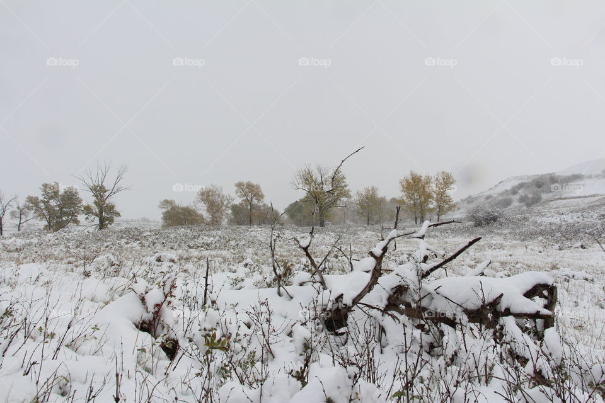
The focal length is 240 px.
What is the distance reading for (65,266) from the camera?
6379mm

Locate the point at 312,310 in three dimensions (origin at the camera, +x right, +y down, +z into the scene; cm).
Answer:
(13, 146, 318)

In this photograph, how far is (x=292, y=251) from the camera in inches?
471

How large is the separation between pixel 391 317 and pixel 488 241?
16894mm

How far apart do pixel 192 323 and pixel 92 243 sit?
45.7 feet

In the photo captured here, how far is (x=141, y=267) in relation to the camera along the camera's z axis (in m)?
6.88

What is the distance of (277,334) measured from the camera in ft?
9.78

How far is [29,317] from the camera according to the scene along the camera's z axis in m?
2.34

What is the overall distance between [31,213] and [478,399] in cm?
6953

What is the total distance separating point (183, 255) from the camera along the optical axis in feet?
32.3

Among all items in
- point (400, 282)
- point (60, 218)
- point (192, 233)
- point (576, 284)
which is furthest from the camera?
point (60, 218)

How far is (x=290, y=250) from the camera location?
41.2 ft

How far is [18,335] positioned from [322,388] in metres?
2.62

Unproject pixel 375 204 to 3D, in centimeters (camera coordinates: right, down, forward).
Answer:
(1460, 57, 4772)

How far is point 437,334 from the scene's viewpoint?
8.41 ft

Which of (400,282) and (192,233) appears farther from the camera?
(192,233)

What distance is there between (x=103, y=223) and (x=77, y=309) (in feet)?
109

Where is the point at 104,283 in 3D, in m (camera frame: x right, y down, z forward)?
(-3.63, 1.50, 4.35)

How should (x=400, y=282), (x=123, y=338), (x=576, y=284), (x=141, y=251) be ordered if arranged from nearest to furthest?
(x=123, y=338) → (x=400, y=282) → (x=576, y=284) → (x=141, y=251)

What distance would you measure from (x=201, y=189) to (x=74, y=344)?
4795 centimetres

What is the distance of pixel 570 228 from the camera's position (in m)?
17.3

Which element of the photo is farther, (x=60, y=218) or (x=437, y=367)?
(x=60, y=218)

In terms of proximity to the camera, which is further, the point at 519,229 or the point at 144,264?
the point at 519,229
